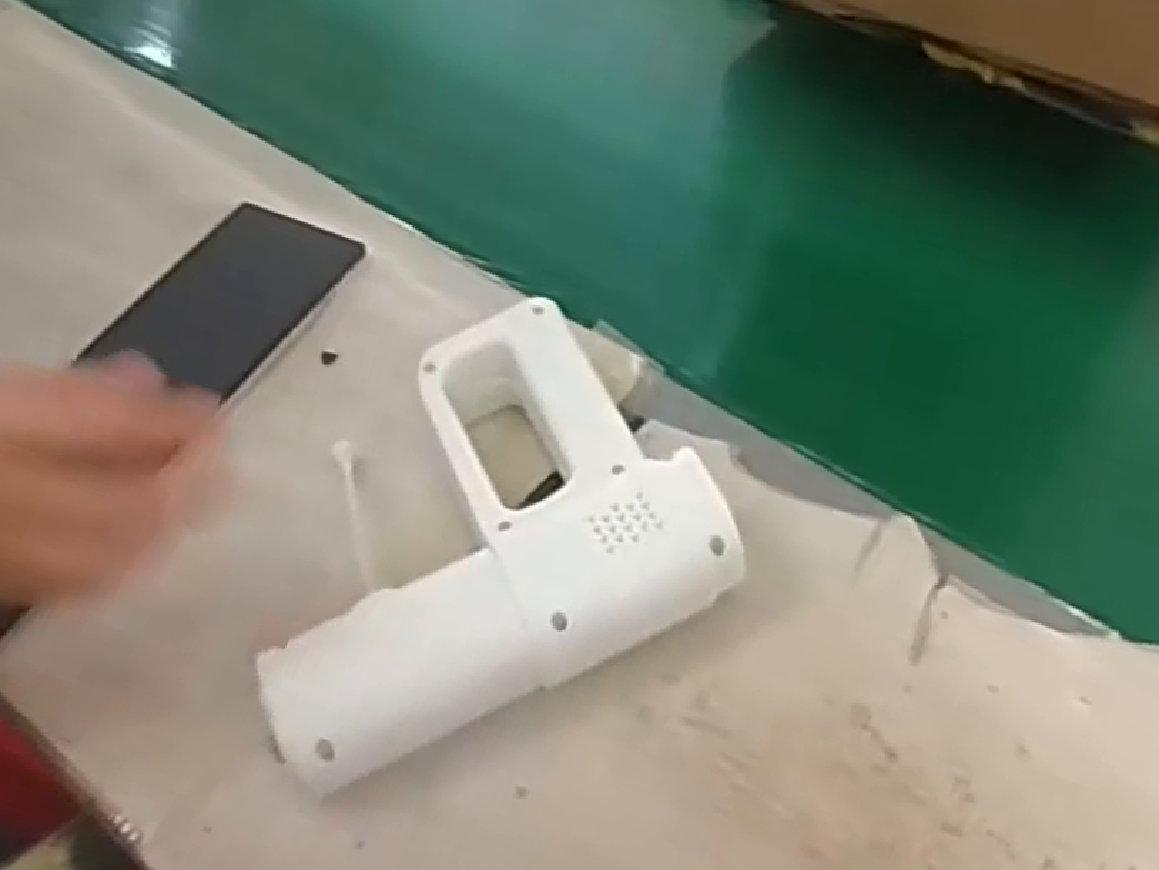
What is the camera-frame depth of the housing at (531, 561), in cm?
52.4
